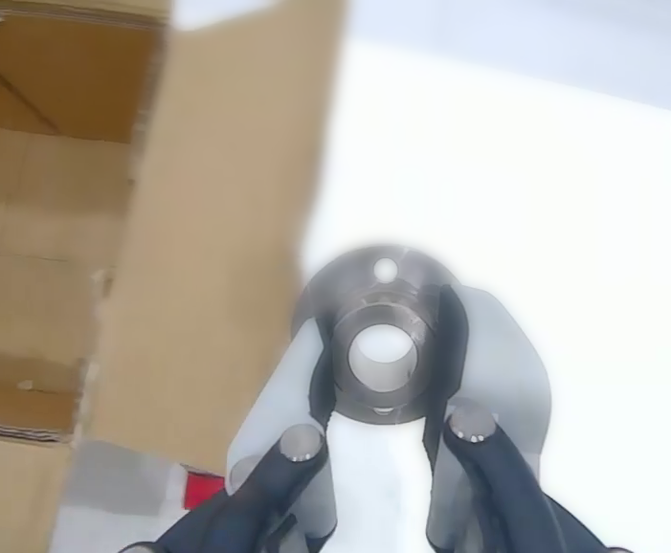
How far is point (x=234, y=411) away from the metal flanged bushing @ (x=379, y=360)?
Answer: 10.9 cm or so.
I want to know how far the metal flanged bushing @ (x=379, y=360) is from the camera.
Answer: 12.8 cm or so.
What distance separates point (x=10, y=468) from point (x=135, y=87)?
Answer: 24.7 cm or so.
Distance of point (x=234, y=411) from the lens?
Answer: The depth is 21.3 cm.
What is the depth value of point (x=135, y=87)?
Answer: Roughly 34.3 cm.
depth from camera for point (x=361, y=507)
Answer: Close to 38.1 cm.
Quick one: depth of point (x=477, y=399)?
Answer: 8.9 cm or so.
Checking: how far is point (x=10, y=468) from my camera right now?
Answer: Roughly 24.0 cm from the viewpoint.
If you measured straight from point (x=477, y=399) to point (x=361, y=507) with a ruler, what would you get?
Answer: Looks like 33.8 cm.
